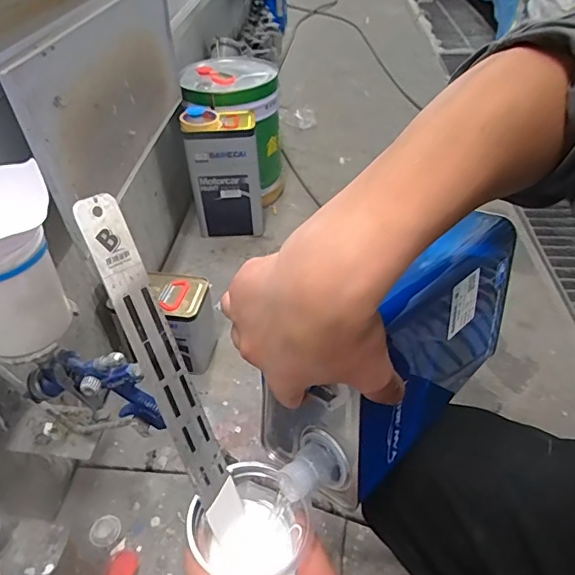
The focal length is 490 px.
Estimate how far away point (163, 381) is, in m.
0.348
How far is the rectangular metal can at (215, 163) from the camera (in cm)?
123.1
